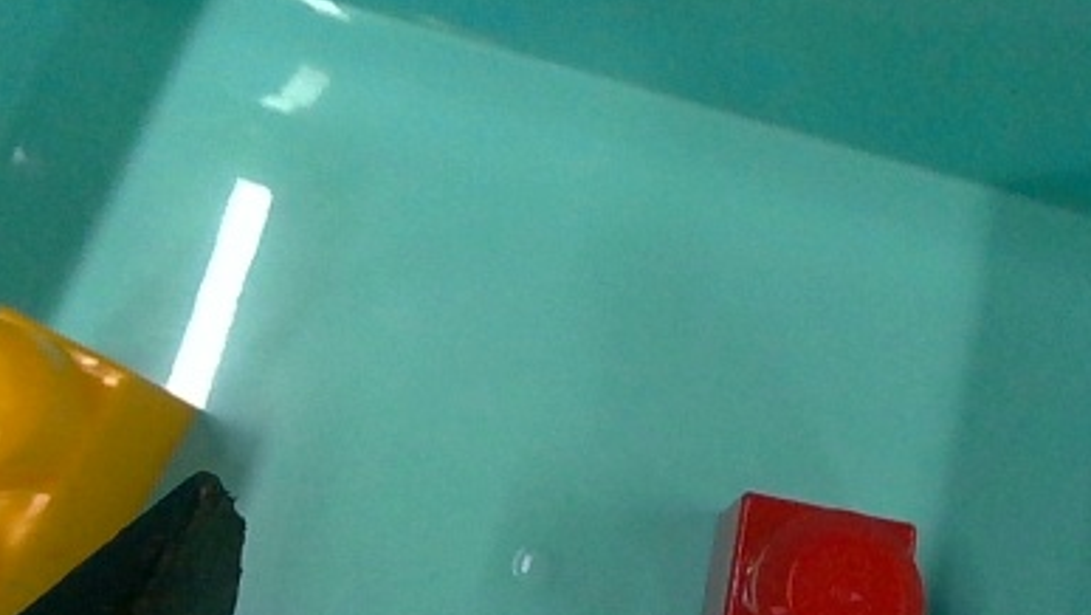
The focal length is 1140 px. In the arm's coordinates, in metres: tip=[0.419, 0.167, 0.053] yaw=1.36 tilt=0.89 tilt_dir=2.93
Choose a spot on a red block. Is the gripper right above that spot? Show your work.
Red block: at (821, 599)
Spot straight below the gripper: (637, 588)
Error right in the image ≈ 0.027 m
Error up in the image ≈ -0.005 m
Image right, in the arm's axes = (cos(yaw), sin(yaw)) = (cos(1.36), sin(1.36)) = (0.209, 0.978)
Image up, in the arm's axes = (-sin(yaw), cos(yaw)) = (-0.978, 0.209)
Move = error right * image right + error up * image up = 0.027 * (0.209, 0.978) + (-0.005) * (-0.978, 0.209) = (0.011, 0.025) m
Goal = tip + move = (0.419, 0.167) + (0.011, 0.025) = (0.430, 0.192) m
Length of the move = sqrt(0.011^2 + 0.025^2) = 0.027 m
Lined up (within 0.02 m)? 0.027 >= 0.02, so no
